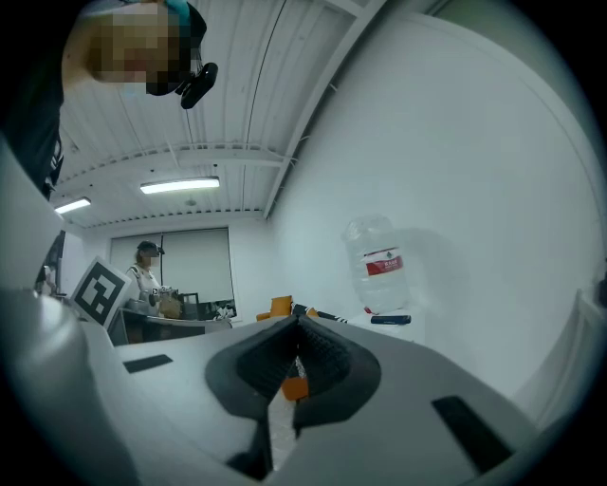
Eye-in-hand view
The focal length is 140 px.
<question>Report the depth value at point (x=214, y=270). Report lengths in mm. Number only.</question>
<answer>3109</answer>
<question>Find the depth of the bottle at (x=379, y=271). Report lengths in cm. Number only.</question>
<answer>58.7</answer>
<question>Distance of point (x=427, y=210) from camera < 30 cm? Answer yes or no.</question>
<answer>no</answer>
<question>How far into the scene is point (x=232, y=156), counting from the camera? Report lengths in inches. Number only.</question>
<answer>67.7</answer>
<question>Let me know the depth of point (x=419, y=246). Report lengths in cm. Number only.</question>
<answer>62.5</answer>
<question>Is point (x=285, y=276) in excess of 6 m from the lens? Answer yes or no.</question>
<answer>no</answer>
